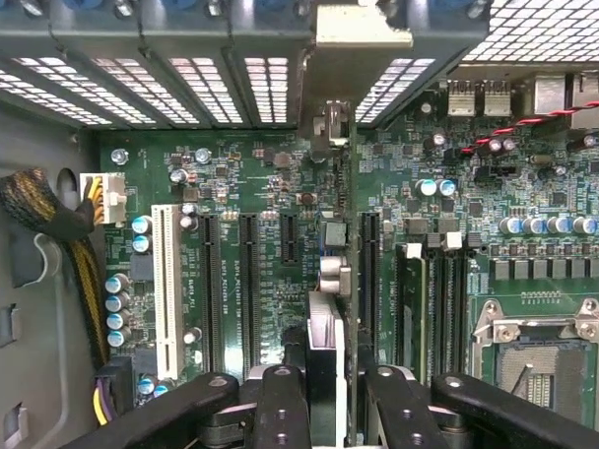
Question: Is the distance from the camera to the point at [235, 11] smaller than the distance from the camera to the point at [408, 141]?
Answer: yes

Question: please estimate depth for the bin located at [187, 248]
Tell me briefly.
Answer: No bin in view, so I can't say.

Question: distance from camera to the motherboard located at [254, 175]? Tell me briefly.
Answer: 19.9cm from the camera.

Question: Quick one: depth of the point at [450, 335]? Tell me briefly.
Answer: 20.4cm or so.

